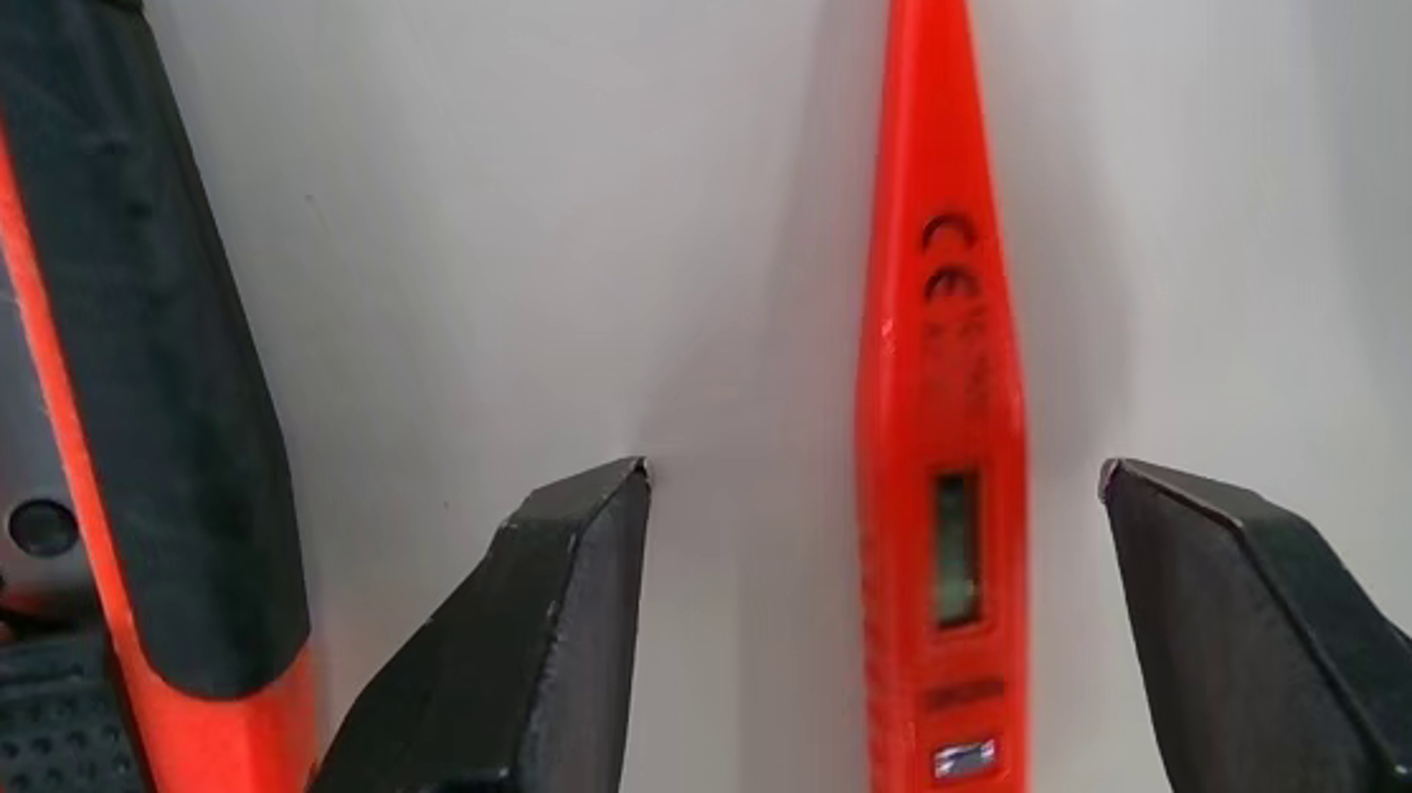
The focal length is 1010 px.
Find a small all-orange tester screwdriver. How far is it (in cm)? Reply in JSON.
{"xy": [944, 487], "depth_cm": 10.2}
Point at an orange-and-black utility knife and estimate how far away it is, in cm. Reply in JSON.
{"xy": [117, 467], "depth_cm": 8.4}
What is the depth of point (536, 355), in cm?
9.9
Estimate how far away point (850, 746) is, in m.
0.115
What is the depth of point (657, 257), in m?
0.099
